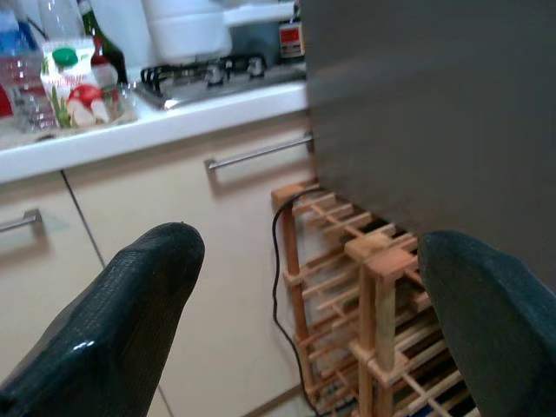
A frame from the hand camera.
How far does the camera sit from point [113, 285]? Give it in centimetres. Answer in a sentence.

From where the picture was taken, point [113, 285] is about 6.5 centimetres away.

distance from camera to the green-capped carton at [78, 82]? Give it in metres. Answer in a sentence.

Looking through the camera, the green-capped carton at [78, 82] is about 0.465 metres away.

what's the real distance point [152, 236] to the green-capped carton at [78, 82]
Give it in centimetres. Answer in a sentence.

Going straight from point [152, 236] to the green-capped carton at [78, 82] covers 47.6 centimetres.

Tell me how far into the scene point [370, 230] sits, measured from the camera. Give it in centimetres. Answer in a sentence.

In this image, the depth of point [370, 230] is roughly 51.5 centimetres.

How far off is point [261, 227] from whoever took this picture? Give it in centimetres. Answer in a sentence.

From the lens, point [261, 227] is about 64.3 centimetres away.

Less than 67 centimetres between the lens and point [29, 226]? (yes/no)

yes

